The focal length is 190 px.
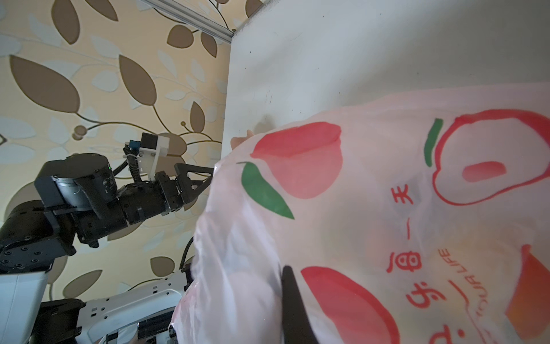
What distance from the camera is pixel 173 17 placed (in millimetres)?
700

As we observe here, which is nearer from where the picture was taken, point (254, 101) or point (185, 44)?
point (254, 101)

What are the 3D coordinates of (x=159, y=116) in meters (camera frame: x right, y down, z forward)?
(-0.434, -0.188, 0.715)

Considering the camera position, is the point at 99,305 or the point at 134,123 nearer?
the point at 99,305

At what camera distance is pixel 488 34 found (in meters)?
0.194

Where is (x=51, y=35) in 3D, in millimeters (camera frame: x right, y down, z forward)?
(-626, -350, 534)

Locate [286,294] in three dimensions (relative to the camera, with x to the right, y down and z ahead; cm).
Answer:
(0.4, 4.4, 7.3)

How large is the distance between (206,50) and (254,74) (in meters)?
0.369

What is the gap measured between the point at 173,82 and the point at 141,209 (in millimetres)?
560

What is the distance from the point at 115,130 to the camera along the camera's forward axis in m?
0.644

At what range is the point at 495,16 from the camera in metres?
0.192

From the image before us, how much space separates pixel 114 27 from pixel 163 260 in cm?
79.1

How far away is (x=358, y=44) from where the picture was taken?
0.306 meters

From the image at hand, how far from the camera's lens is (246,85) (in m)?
0.597

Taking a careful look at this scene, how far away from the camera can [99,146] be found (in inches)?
24.57

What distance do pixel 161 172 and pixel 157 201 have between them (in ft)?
0.163

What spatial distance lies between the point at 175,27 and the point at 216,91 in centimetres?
24.1

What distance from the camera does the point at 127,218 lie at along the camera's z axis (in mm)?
331

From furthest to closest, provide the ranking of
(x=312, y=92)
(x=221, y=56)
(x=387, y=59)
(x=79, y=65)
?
(x=221, y=56)
(x=79, y=65)
(x=312, y=92)
(x=387, y=59)

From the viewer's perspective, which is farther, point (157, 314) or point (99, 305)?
point (157, 314)

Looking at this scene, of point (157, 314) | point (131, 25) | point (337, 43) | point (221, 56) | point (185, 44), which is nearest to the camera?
point (337, 43)

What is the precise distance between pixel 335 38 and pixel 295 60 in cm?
10.1

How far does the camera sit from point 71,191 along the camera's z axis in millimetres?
263
